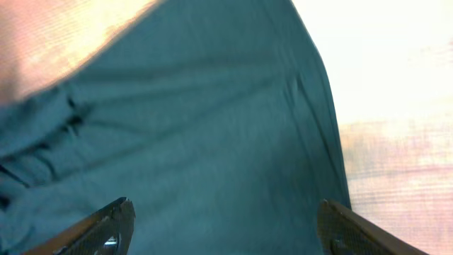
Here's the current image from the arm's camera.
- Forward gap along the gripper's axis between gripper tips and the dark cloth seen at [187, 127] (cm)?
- 15.7cm.
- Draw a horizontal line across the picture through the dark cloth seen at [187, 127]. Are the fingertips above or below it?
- Below.
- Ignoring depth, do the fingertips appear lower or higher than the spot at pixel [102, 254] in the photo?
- Higher.
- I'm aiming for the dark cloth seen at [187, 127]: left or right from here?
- Left.
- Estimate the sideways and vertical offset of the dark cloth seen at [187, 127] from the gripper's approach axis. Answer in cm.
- Left: 4.1cm, down: 3.4cm.
